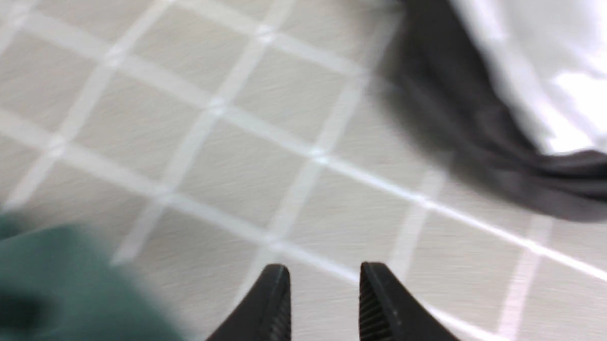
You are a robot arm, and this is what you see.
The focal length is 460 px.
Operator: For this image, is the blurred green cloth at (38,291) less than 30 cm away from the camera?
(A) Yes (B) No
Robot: A
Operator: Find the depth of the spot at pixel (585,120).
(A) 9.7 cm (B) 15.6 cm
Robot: B
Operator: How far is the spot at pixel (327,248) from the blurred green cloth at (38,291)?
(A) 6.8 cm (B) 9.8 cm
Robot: B
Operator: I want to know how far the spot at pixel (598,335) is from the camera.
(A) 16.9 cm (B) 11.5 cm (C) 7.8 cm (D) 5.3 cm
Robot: A
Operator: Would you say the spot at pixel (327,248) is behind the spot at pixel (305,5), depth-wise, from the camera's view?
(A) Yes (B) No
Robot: B
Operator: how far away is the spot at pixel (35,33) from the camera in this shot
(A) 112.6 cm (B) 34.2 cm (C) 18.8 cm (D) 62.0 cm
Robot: C
